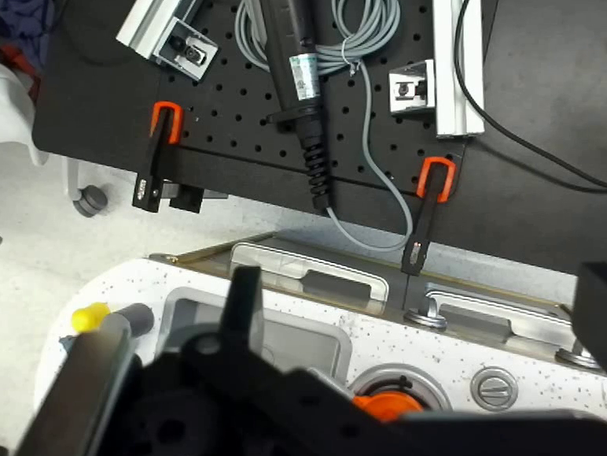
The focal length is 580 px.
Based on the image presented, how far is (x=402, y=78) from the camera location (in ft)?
1.640

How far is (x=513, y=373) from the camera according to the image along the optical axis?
2.241 ft

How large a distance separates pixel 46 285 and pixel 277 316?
94.0 cm

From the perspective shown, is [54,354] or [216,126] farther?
[54,354]

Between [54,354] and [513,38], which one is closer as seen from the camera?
[513,38]

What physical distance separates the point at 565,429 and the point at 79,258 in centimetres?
146.7

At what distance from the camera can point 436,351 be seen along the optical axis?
704 mm

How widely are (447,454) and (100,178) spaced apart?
1.426 metres

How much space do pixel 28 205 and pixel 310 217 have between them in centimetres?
71.9

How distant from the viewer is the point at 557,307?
0.886 metres

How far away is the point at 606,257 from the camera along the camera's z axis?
0.486 metres

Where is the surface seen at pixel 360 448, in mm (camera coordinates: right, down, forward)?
(8, 31, 81)

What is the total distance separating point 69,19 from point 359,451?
63.9 cm

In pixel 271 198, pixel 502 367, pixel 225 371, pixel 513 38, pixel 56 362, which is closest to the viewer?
pixel 225 371

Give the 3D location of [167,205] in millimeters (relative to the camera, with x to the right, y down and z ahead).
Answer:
(-321, -54, 1370)

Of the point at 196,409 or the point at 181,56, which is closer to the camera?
the point at 196,409

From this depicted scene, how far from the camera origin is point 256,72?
1.806ft

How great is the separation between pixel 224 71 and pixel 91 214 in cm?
91.5

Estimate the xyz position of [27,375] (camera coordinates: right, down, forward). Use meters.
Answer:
(-0.704, 0.376, 1.505)

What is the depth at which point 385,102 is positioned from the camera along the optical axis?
1.701ft

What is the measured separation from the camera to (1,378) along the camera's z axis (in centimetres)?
152.9

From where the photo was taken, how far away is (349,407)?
3.55 inches

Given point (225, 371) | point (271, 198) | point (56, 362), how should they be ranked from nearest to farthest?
1. point (225, 371)
2. point (271, 198)
3. point (56, 362)
